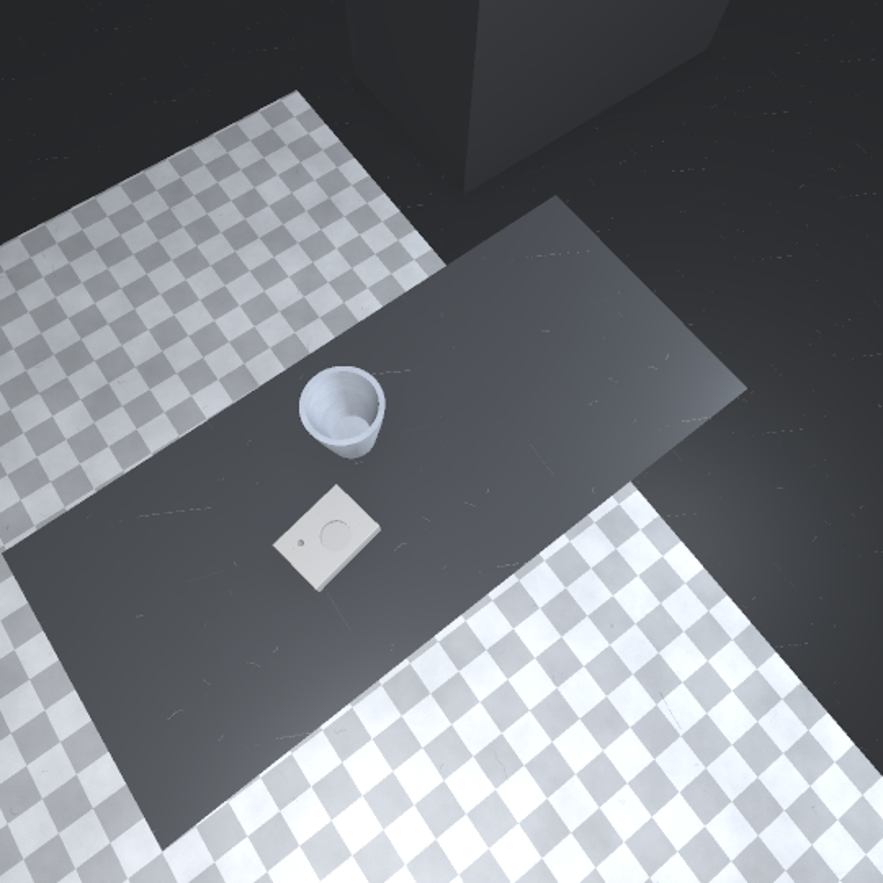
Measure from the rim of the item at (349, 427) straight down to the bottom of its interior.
~2.7 in.
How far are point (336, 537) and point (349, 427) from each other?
~3.9 in.
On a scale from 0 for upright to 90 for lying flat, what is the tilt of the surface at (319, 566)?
~90°.
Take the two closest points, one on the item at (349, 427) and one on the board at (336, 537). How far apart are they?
~1.0 in.
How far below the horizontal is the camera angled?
~71°.
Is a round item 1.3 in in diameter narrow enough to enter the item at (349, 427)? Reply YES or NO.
YES.
